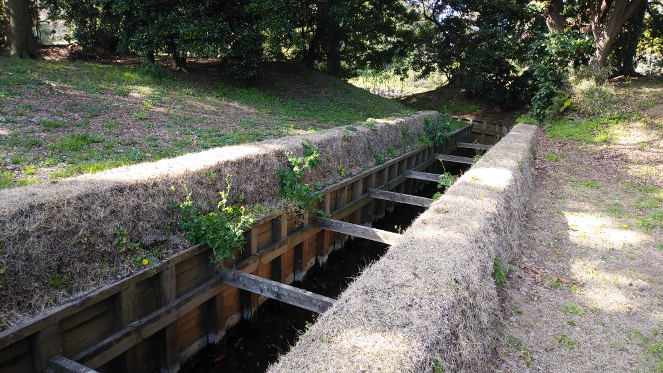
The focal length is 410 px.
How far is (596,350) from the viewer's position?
4328 millimetres

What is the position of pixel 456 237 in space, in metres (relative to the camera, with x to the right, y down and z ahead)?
(1.51, 0.62, 4.87)

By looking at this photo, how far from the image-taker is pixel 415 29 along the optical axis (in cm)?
2730

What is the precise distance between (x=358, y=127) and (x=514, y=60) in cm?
1624

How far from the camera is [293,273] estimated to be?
27.1 feet

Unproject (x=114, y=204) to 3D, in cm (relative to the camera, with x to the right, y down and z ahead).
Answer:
(-269, 23, 501)

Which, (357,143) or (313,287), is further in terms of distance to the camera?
(357,143)

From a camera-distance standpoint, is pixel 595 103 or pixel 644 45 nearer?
pixel 595 103

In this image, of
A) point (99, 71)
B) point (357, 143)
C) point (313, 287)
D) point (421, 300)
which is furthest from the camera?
point (99, 71)

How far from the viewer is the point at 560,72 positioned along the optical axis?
57.3 feet

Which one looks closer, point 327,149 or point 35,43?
point 327,149

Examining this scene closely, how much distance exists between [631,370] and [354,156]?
7287mm

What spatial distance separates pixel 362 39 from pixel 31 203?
67.0 feet

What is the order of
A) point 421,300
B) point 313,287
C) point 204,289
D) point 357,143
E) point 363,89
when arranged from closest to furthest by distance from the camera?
point 421,300 → point 204,289 → point 313,287 → point 357,143 → point 363,89

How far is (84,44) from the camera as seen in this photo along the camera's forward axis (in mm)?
15766

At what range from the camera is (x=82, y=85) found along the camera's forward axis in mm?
11133

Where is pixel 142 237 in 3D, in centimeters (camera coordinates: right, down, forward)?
(-244, 65, 523)

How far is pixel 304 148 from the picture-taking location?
8391 millimetres

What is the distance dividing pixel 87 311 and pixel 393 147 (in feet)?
31.5

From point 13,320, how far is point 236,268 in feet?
9.48

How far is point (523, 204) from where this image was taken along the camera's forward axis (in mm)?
8109

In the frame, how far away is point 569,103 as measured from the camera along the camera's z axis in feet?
53.1

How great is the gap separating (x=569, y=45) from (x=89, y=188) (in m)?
18.6
